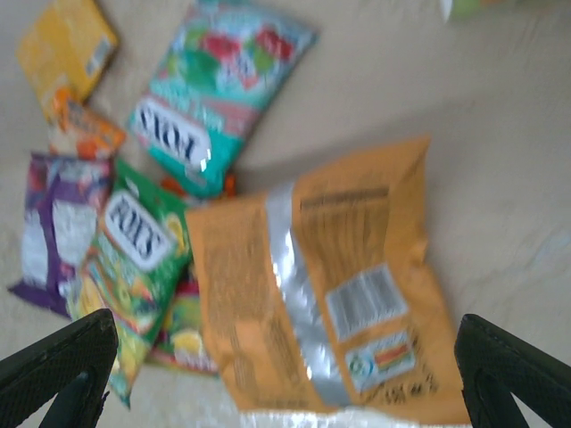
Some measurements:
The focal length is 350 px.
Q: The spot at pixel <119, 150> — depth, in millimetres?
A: 365 millimetres
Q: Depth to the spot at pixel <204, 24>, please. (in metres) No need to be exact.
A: 0.29 metres
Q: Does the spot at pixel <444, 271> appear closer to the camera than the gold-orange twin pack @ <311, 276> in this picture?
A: No
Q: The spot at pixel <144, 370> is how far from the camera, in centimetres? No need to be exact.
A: 32 centimetres
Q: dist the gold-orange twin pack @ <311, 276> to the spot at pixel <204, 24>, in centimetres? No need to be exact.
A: 23 centimetres
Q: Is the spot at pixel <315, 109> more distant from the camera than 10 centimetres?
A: Yes
